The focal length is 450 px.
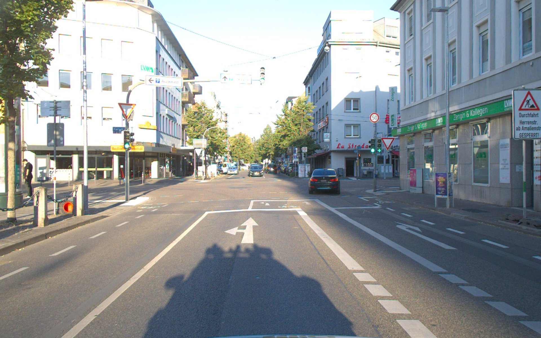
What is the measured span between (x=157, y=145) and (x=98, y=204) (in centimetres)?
2927

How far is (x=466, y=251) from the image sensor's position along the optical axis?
8730 millimetres

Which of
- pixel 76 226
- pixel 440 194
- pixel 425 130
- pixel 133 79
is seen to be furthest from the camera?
pixel 133 79

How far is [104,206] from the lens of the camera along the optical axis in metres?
18.4

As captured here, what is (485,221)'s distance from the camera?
13.0 meters

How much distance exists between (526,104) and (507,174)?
18.5 ft

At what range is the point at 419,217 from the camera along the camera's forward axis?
1473cm

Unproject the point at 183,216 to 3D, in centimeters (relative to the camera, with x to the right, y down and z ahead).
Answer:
(-286, 150, 1422)

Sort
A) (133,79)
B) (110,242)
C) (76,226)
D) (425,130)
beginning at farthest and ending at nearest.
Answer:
1. (133,79)
2. (425,130)
3. (76,226)
4. (110,242)

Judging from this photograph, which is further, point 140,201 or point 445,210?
point 140,201

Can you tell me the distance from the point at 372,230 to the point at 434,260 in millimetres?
3608

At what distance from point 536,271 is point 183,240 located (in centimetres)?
651

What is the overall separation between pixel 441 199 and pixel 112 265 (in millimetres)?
15543

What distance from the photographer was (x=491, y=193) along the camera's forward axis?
1794cm

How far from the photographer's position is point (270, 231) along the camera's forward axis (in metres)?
10.8

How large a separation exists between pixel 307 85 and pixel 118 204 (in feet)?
202

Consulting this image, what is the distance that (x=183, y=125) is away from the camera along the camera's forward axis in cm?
6531

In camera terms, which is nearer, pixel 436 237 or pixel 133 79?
pixel 436 237

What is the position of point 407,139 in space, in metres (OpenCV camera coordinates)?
(8.08, -1.56, 27.69)

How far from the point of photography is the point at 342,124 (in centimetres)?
5688

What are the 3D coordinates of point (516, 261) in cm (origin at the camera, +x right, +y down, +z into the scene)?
(421, 158, 792)

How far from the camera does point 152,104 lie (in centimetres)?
4569

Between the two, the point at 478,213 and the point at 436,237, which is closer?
the point at 436,237
